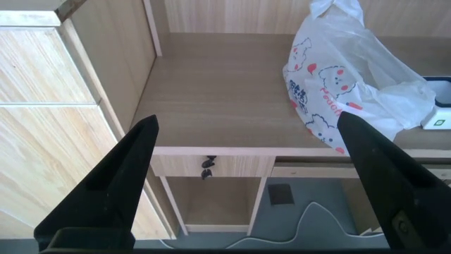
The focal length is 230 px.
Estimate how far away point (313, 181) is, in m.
1.165
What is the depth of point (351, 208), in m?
1.026
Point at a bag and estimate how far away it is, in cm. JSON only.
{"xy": [345, 75], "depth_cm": 39.5}
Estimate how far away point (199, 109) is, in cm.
52.0
